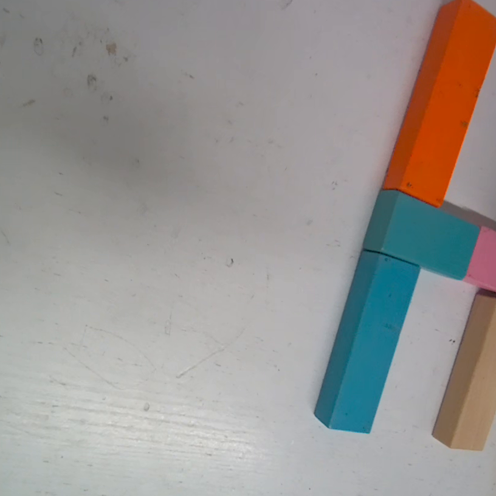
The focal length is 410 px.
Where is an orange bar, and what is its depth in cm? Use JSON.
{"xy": [465, 30], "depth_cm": 19.6}
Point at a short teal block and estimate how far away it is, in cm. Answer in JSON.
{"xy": [384, 276], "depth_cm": 20.8}
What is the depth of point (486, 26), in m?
0.198
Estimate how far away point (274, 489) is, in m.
0.228
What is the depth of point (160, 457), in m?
0.203
